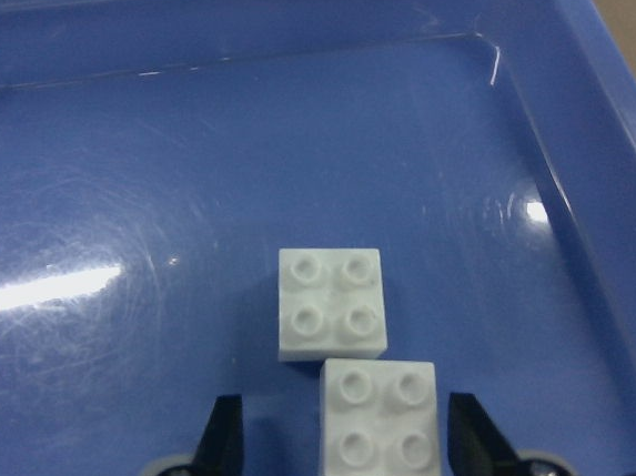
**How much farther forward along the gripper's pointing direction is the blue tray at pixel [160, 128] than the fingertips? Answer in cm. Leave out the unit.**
5.3

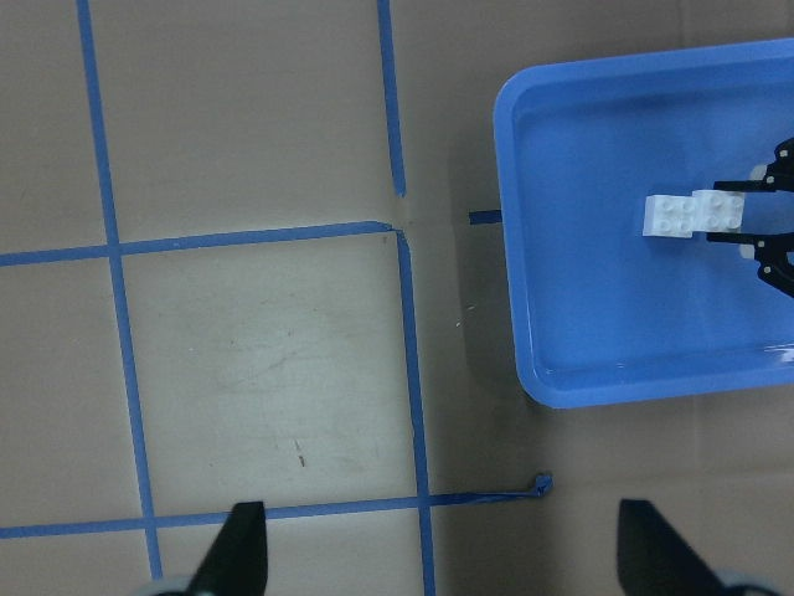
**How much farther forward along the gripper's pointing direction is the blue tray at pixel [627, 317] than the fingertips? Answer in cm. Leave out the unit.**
32.7

